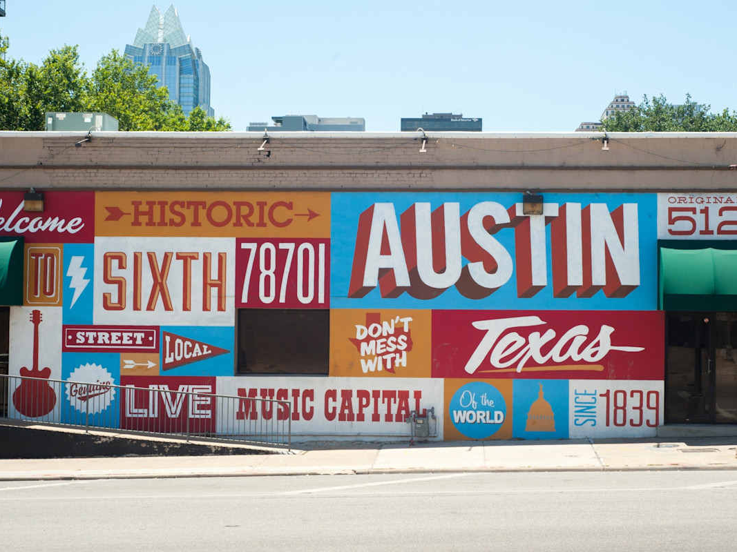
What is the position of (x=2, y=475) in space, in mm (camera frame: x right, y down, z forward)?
(-6254, 3418, 13331)

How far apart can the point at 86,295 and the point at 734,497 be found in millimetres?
12539

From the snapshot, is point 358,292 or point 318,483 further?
point 358,292

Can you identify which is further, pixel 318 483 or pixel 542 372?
pixel 542 372

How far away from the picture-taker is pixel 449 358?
1560 centimetres

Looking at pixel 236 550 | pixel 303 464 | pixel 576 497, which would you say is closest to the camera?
pixel 236 550

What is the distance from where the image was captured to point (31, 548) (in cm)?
844

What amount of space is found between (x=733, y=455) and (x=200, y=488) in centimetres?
900

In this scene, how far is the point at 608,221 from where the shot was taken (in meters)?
15.4

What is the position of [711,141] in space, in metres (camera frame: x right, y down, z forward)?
(6.84, -2.70, 15.27)

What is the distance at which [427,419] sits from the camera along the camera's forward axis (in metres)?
15.5

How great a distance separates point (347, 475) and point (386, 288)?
4.22 m

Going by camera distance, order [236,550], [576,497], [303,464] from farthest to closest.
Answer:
1. [303,464]
2. [576,497]
3. [236,550]

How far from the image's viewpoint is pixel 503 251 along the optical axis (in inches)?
613

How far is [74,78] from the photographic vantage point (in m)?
39.5

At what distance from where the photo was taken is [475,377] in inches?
613

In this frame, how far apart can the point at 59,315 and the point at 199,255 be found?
3.18 meters

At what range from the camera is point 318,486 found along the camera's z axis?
11.9m

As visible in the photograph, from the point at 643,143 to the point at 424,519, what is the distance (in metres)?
9.52

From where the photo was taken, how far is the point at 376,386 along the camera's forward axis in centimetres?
1570

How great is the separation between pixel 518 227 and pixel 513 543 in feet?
27.6

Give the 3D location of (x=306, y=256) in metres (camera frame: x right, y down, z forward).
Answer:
(-1.27, -0.40, 15.88)
